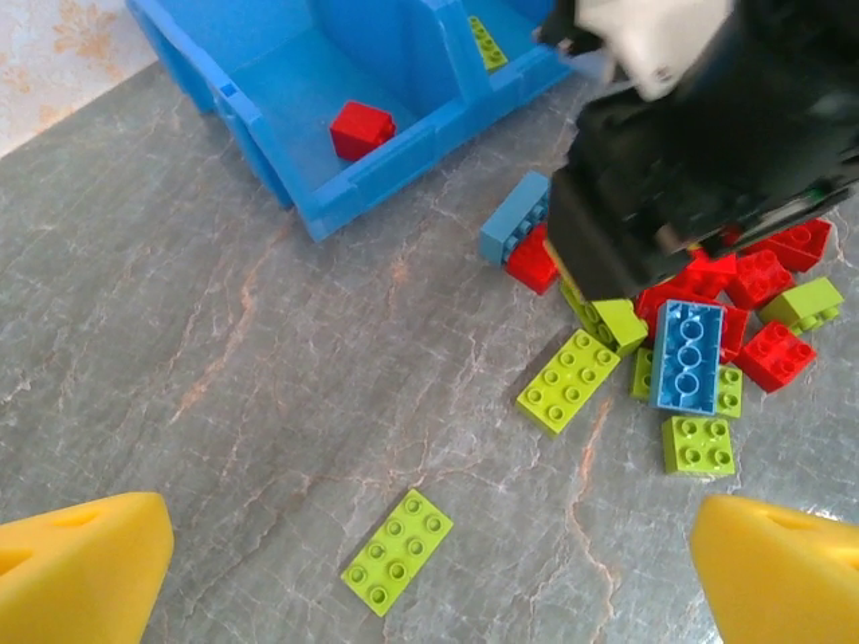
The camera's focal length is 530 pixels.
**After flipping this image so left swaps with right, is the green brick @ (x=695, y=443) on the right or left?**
left

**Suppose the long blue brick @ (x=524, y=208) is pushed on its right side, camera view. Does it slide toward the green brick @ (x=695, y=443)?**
no

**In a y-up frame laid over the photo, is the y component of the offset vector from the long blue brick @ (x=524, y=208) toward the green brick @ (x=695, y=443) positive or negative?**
negative

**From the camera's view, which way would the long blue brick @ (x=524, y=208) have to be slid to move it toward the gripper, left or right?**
left

